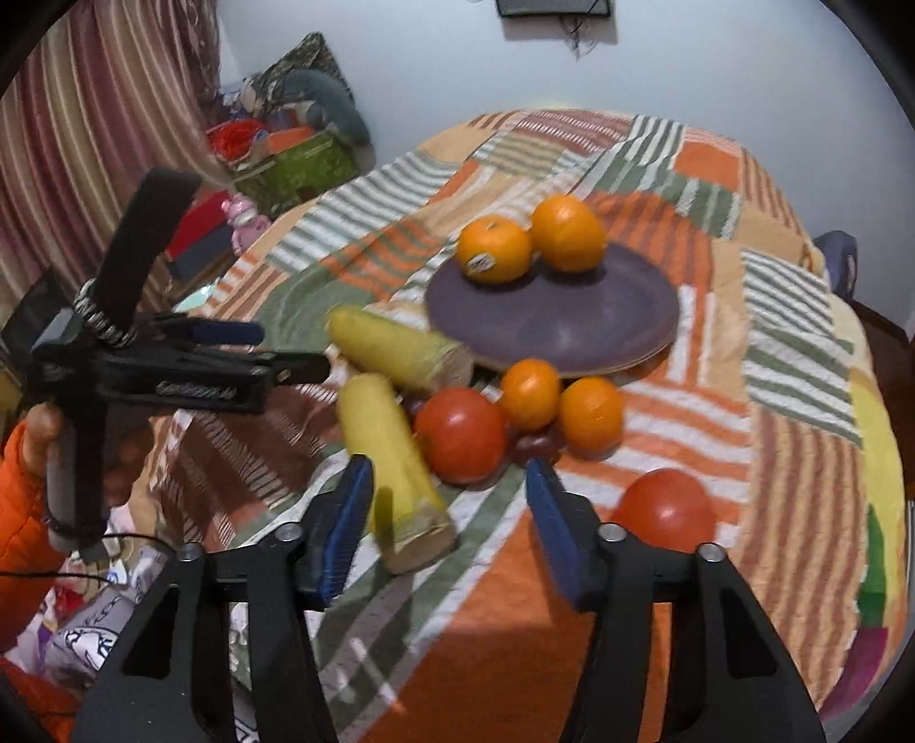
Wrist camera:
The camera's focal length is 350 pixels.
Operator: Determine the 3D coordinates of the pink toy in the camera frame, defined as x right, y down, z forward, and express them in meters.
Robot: (-0.578, -0.471, 0.779)
